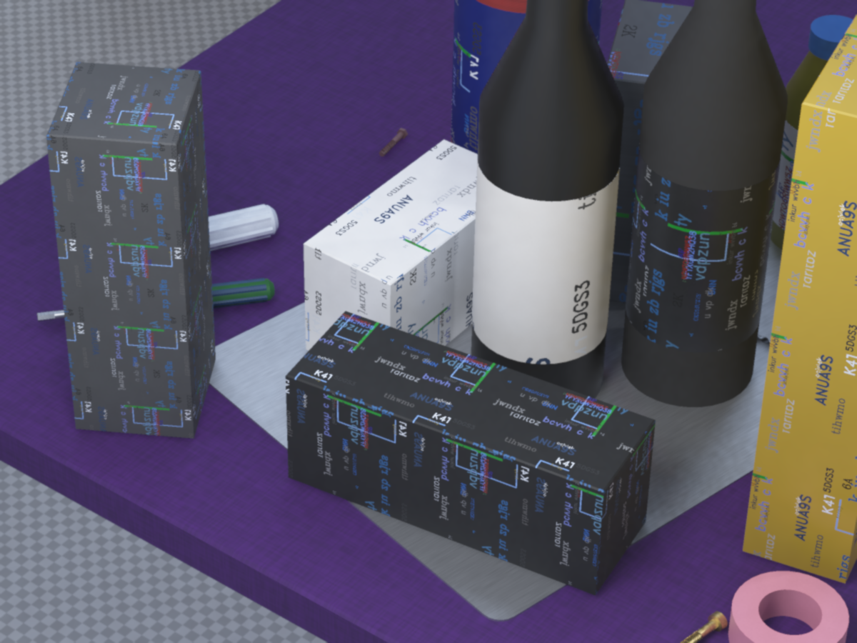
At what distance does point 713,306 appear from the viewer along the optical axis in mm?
1323

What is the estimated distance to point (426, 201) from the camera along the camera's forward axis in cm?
138.6

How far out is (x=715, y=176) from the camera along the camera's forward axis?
126.8 centimetres

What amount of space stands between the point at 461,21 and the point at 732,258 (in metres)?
0.240

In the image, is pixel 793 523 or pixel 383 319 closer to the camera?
pixel 793 523

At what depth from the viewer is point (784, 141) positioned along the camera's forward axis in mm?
1445

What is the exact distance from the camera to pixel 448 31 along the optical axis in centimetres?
167.8

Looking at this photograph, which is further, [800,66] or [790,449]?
[800,66]

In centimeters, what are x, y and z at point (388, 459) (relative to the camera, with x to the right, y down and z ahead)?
(-2.1, 7.2, 126.8)

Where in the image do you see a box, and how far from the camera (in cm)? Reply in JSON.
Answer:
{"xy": [401, 253], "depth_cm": 134.7}

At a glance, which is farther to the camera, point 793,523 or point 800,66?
point 800,66

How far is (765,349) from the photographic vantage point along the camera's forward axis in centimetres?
140.9

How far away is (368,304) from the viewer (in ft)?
4.415

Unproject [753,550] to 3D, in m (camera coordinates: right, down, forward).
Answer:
(0.170, 0.120, 1.273)

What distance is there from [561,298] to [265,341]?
19.7 centimetres

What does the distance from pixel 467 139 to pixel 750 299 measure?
231 mm

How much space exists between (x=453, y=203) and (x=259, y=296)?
134mm

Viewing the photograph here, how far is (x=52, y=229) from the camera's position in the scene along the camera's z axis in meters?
1.492
